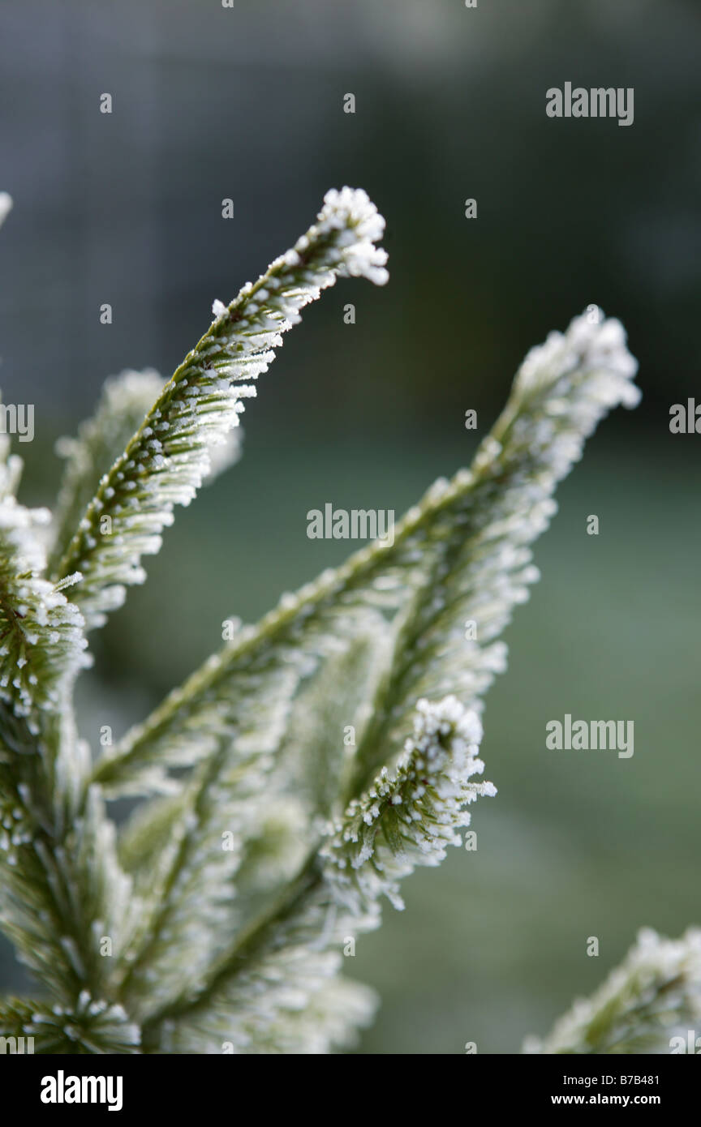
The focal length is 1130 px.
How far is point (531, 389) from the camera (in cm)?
19.8
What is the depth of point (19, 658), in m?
0.175
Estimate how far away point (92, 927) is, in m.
0.204
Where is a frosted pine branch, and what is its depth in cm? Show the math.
Position in the image: (420, 569)
Opposite edges: (113, 790), (632, 371)
Span in the image = sqrt((632 - 113)^2 + (790 - 371)^2) = 667 px
Physical span: about 12.0 cm
Distance = focal length * physical span / span in the image = 1130 * 12.0 / 667 = 20.3 cm
